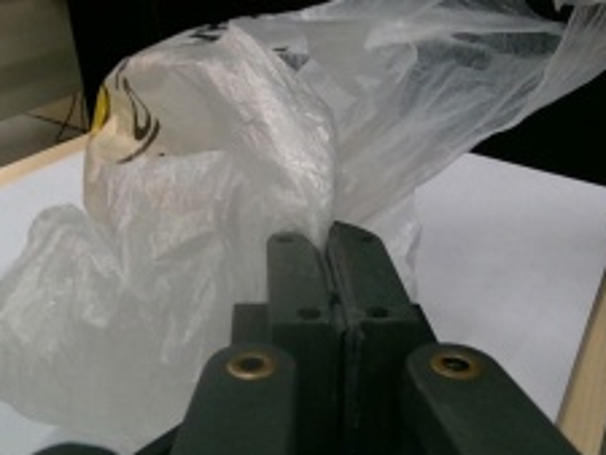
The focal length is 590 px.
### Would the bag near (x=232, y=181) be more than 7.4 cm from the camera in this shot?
Yes

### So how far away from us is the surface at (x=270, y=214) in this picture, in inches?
4.7 in

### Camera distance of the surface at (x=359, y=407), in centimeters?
8.0 cm

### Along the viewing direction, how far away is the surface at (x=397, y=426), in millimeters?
80 mm

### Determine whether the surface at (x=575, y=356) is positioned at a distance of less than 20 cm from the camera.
No

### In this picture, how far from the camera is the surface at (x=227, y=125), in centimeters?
13.0 cm

